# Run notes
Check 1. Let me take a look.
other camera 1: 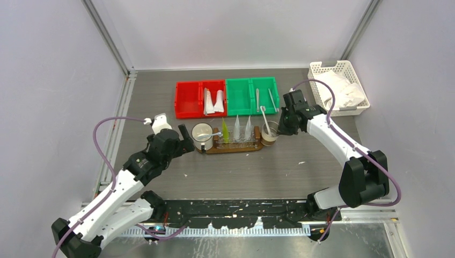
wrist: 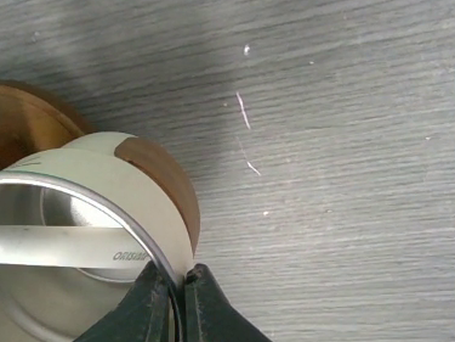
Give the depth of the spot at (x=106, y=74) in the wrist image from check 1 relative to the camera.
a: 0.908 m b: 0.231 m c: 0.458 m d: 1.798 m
b: 0.231 m

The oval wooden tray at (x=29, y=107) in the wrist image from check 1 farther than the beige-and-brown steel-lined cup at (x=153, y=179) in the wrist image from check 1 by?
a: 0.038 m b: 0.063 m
b: 0.063 m

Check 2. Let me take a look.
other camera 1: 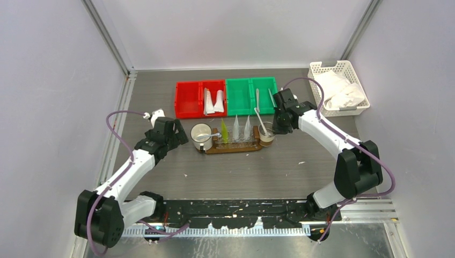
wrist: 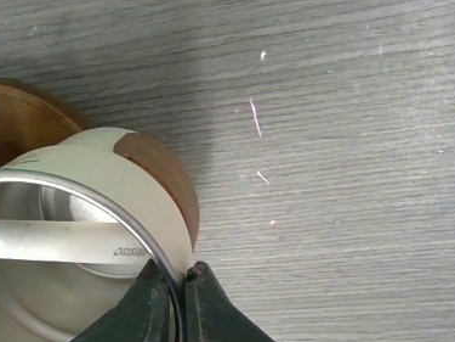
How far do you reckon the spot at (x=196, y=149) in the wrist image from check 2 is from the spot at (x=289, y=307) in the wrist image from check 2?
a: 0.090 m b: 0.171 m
a: 0.090 m

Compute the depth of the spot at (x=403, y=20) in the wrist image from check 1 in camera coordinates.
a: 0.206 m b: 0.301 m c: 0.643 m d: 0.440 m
a: 0.206 m

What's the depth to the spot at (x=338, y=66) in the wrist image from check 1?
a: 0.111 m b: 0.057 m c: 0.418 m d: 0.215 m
d: 0.215 m

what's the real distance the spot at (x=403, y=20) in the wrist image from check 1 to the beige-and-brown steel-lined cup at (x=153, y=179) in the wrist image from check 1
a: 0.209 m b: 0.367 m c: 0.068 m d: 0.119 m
d: 0.119 m

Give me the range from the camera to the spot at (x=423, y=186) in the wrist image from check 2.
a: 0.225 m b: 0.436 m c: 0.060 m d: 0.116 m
a: 0.225 m

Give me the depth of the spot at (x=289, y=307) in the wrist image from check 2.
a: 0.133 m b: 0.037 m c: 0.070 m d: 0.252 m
d: 0.252 m

